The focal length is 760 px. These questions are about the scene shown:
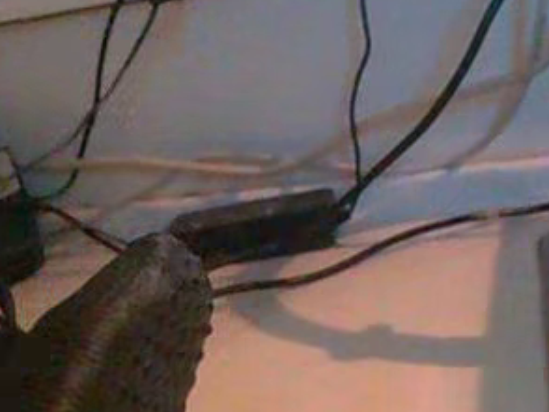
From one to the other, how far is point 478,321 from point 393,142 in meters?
0.185

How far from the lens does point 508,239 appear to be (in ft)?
1.659

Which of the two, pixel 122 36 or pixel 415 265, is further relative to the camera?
pixel 122 36

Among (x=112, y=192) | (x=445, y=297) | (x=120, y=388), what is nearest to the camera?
(x=120, y=388)

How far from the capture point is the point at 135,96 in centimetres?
61.5

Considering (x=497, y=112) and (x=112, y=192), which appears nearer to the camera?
(x=497, y=112)

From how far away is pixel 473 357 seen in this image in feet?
1.242

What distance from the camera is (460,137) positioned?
555 mm

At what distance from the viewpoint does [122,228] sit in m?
0.650

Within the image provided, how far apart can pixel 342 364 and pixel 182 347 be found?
319mm

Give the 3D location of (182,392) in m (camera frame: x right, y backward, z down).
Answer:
(-0.011, -0.093, 0.023)

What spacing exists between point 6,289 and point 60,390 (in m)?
0.458

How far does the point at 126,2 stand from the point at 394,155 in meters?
0.244

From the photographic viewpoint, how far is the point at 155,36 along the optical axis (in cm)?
59.3

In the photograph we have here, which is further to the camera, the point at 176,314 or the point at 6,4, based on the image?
the point at 6,4

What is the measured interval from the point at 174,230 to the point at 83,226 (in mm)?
88

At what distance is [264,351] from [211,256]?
145mm

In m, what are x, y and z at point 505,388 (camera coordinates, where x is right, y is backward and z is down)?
(0.108, -0.344, 0.087)

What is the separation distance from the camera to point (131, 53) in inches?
23.71

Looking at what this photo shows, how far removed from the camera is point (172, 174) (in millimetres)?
628

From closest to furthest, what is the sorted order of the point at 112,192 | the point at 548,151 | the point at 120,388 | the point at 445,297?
the point at 120,388 → the point at 445,297 → the point at 548,151 → the point at 112,192

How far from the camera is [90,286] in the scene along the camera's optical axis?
0.289 feet

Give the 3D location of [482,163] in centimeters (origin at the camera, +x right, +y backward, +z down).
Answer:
(15.8, -55.9, -3.2)
